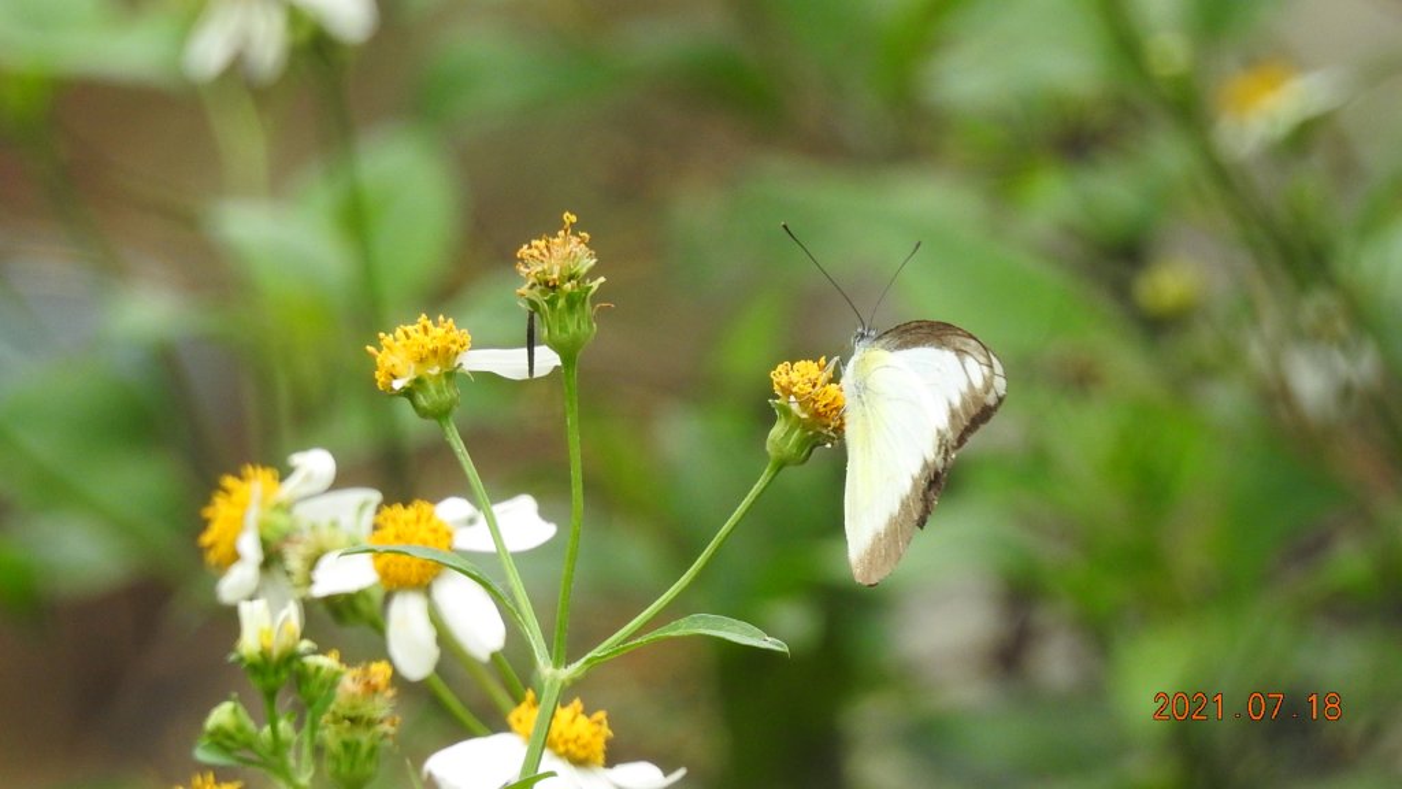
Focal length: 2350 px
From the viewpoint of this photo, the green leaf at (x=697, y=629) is 243mm away.
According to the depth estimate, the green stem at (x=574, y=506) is 252mm from the camera.
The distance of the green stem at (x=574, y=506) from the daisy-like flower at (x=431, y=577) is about 36mm.
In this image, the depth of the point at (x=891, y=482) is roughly 272mm.
